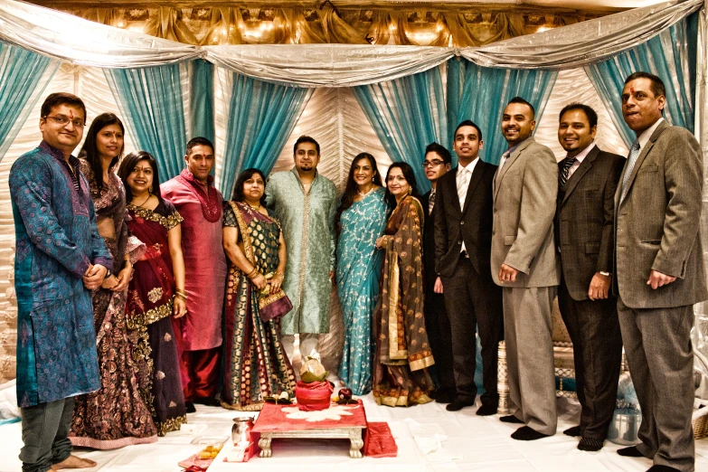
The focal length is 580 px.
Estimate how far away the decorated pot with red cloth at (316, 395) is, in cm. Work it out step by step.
Edge pixels: (295, 392), (332, 392)
Physical size ≈ 16.8 cm
Size in pixels = 332 - 295 = 37 px
Depth = focal length × physical size / size in pixels = 580 × 16.8 / 37 = 263.4 cm
